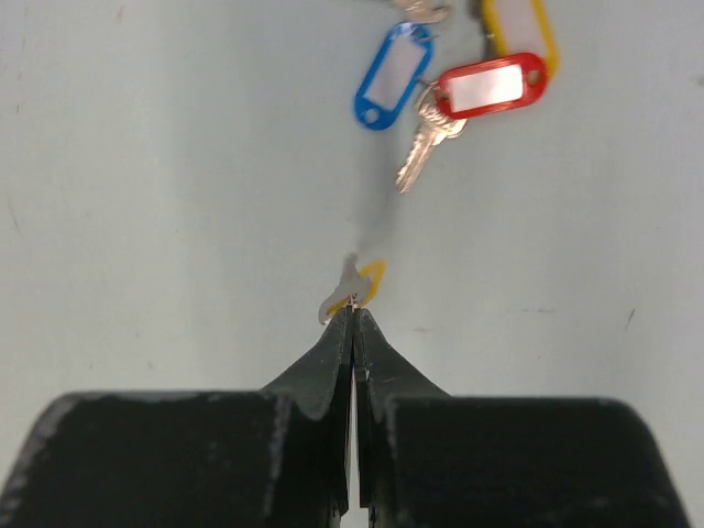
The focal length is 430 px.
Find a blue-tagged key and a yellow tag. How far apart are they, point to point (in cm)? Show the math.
Blue-tagged key: at (402, 59), depth ≈ 19.2 cm
Yellow tag: at (517, 22), depth ≈ 18.3 cm
Offset across the image ≈ 5.0 cm
Depth offset = 19.2 − 18.3 = 0.9 cm
Distance = √(offset across the image² + depth offset²) = √(5.0² + 0.9²) = 5.1 cm
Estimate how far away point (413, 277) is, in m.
0.228
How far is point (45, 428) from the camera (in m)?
0.033
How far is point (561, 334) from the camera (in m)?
0.229
